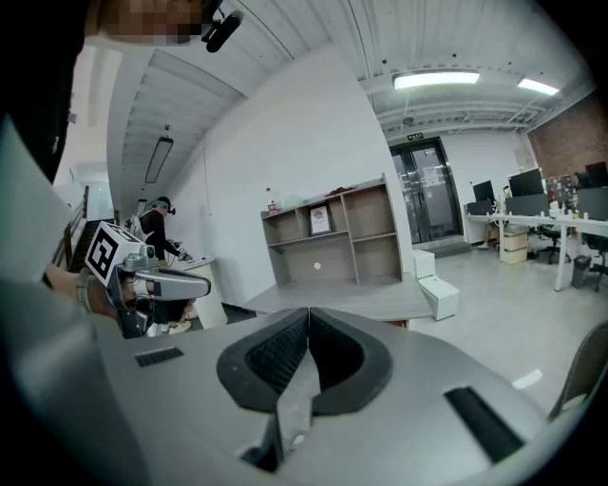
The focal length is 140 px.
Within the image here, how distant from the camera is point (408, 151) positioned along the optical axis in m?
2.658

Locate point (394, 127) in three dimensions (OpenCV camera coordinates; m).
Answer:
(1.878, -2.398, 2.313)

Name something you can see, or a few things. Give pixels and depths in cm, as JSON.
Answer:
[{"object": "desk", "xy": [366, 302], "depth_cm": 61.7}]

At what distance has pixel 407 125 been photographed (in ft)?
7.337

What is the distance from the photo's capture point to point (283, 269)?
1.193 metres

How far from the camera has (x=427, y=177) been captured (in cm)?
259.3

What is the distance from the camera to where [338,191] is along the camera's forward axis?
82.8cm

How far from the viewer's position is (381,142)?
0.751 meters

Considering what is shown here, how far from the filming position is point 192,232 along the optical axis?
2.031 m

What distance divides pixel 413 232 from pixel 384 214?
2.878m

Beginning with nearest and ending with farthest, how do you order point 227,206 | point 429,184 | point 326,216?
point 326,216 → point 227,206 → point 429,184

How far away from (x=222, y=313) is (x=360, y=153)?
6.450ft

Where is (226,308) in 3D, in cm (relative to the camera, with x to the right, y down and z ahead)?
(-115.3, 98.6, 178.5)

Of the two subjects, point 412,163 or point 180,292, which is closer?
point 180,292

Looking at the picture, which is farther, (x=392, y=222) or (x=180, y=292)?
(x=392, y=222)

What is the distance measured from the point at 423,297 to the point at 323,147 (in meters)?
1.079

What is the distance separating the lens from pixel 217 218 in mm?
1607

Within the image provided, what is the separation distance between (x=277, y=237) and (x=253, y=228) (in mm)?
312
